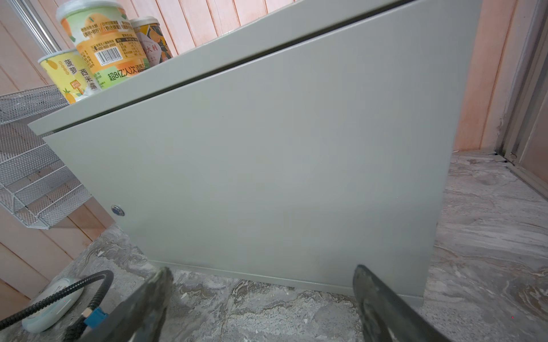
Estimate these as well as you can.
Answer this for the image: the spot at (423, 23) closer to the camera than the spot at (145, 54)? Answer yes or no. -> Yes
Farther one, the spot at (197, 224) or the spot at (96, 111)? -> The spot at (197, 224)
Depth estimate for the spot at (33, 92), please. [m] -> Roughly 0.552m
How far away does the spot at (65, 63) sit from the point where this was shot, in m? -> Roughly 0.271m
